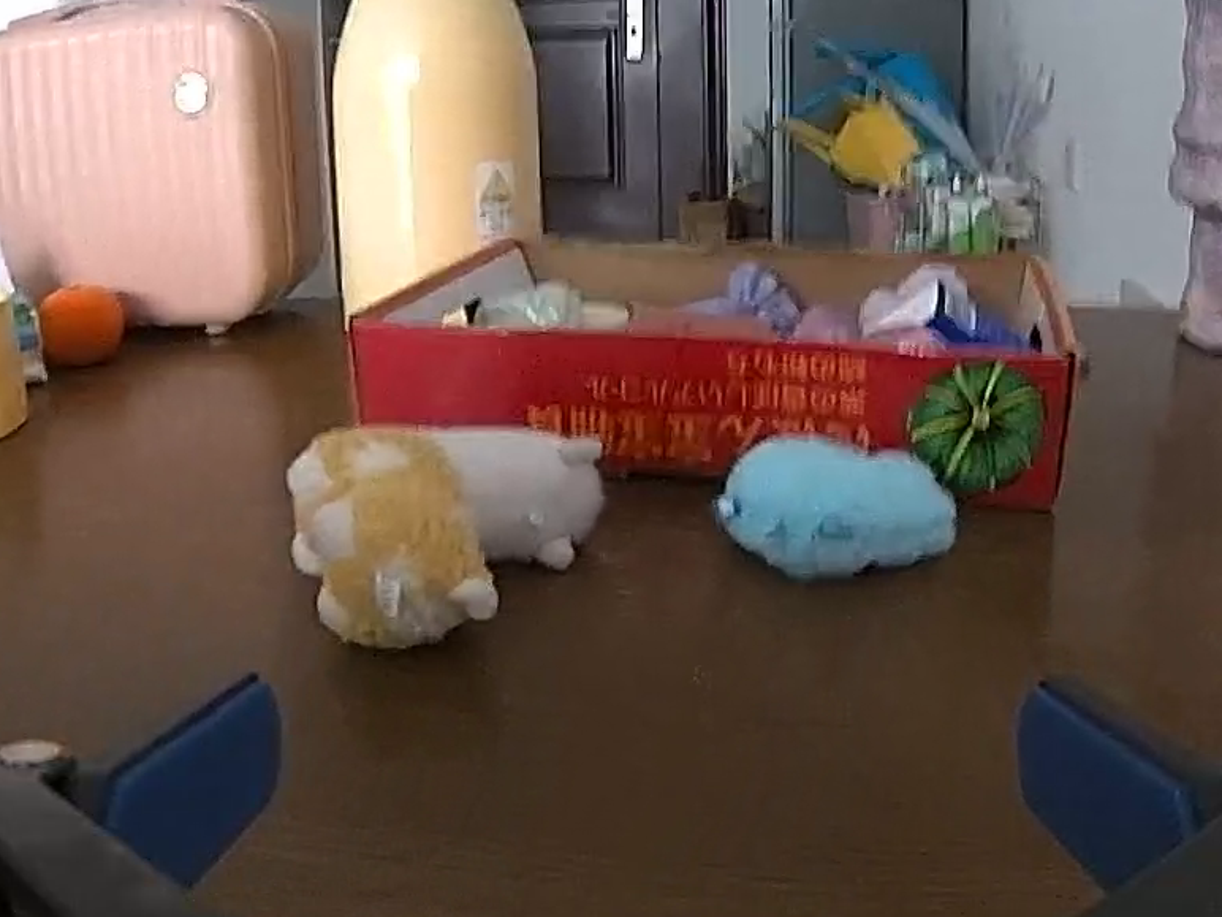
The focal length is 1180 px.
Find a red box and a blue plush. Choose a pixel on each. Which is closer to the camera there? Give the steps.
Red box: at (671, 404), depth ≈ 51.7 cm
Blue plush: at (812, 506), depth ≈ 43.1 cm
Depths: 43.1 < 51.7
Closer: blue plush
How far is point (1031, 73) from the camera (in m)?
2.376
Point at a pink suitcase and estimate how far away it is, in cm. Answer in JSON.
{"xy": [136, 133], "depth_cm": 76.2}
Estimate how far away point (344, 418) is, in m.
0.635
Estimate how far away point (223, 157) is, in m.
0.768
